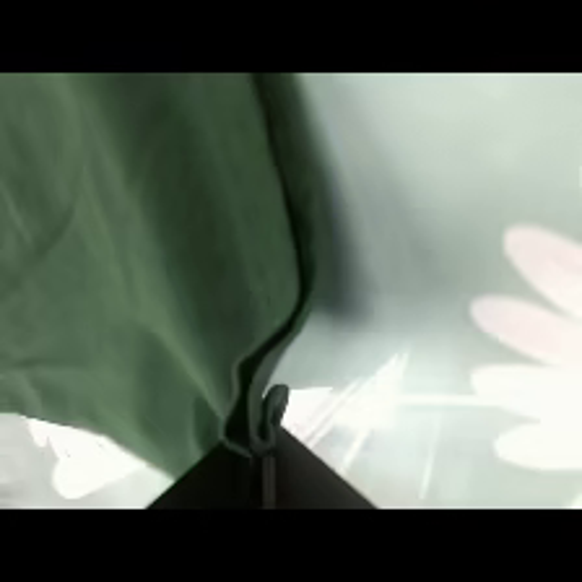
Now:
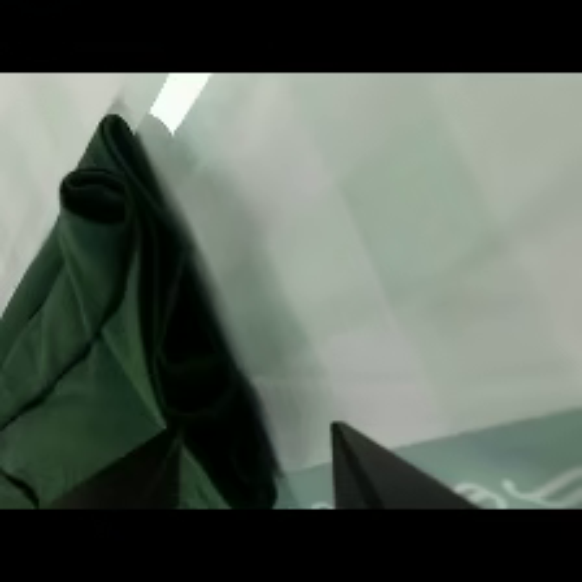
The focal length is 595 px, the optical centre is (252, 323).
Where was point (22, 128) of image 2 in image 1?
out of view
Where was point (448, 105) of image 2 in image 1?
out of view
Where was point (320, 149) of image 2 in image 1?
out of view
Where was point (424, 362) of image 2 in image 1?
out of view
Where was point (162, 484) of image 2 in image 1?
on the gripper
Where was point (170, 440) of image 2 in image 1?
on the gripper
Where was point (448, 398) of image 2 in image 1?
out of view
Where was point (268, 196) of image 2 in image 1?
out of view
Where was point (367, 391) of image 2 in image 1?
out of view
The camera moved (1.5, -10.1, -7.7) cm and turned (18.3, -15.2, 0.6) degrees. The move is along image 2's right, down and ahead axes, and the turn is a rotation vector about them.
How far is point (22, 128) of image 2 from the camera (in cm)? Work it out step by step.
Same point in image 1: out of view, so can't triangulate
Depth by eye: about 34.4 cm
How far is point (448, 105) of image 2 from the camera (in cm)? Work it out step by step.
Same point in image 1: out of view, so can't triangulate
Depth by eye: about 15.3 cm
